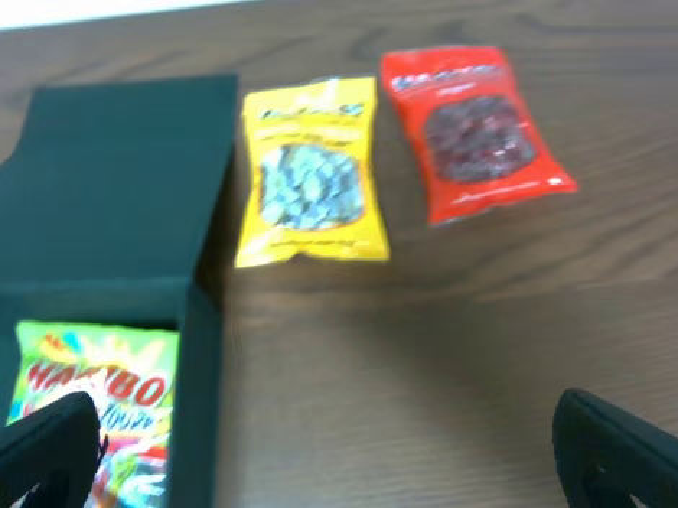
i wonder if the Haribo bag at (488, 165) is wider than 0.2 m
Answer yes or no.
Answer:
no
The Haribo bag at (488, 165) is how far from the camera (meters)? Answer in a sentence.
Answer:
The camera is separated from the Haribo bag at (488, 165) by 0.354 m.
